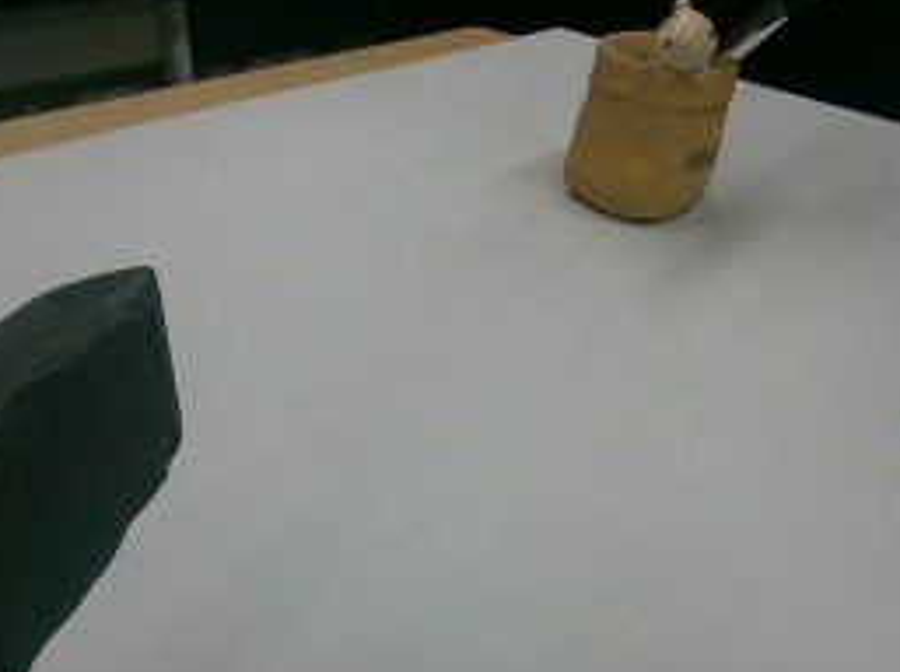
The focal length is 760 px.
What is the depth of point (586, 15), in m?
1.14
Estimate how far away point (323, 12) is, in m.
2.03
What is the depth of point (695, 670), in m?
0.19
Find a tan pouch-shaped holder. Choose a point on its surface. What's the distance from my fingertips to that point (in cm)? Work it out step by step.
Where the fingertips would meet: pixel (561, 339), depth ≈ 11.2 cm
Tan pouch-shaped holder: pixel (649, 120), depth ≈ 36.5 cm
Forward = object depth − fingertip depth = 36.5 − 11.2 = 25.3 cm
Right of the fingertips ≈ 6.5 cm
Down from the fingertips ≈ -10.1 cm
Straight-line distance = √(forward² + right² + down²) = √(25.3² + 6.5² + (-10.1)²) = 28.0 cm
